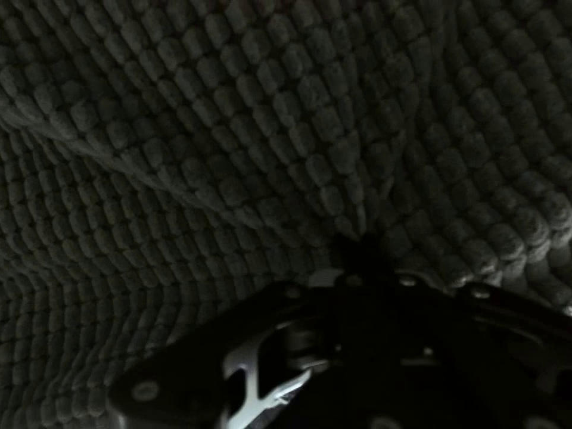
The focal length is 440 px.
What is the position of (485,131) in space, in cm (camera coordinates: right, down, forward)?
(7.0, -2.9, 15.7)

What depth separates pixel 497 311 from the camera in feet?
0.377

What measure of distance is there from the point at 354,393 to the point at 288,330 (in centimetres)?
4.1

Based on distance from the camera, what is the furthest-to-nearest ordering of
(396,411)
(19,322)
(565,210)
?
(19,322)
(565,210)
(396,411)

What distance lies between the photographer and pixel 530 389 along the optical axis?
3.08 inches

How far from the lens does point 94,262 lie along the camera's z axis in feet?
0.640

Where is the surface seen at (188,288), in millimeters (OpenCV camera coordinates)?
(-41, 31, 182)

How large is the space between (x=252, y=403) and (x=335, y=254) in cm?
6.5

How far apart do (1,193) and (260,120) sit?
134mm

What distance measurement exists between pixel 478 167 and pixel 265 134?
0.076 meters

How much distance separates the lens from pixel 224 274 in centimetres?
17.6

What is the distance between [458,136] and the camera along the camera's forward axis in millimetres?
157

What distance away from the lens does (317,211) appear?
0.157 metres

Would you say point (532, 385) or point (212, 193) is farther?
point (212, 193)

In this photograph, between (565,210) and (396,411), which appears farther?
(565,210)

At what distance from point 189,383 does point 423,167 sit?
112 mm

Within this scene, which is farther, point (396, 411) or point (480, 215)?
point (480, 215)

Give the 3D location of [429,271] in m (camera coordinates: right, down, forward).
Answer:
(0.050, 0.020, 0.153)

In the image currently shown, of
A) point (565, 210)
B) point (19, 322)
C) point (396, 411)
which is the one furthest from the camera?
point (19, 322)

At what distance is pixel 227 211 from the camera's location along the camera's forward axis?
0.539 ft

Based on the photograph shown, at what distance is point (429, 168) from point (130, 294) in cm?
13.7

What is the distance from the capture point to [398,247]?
15.6 centimetres

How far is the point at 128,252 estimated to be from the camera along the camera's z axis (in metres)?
0.187
